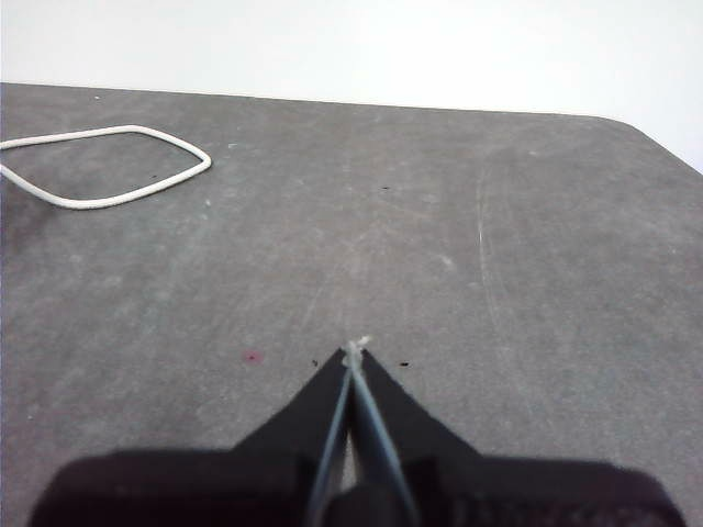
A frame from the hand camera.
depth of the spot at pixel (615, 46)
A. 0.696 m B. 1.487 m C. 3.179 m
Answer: A. 0.696 m
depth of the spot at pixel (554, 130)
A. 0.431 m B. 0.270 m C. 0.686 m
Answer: C. 0.686 m
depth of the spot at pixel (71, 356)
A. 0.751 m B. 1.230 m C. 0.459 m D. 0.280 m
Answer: D. 0.280 m
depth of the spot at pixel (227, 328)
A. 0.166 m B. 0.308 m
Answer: B. 0.308 m
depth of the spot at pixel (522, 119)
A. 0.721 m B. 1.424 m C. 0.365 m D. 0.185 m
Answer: A. 0.721 m
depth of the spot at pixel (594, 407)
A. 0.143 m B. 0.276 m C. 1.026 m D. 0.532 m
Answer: B. 0.276 m
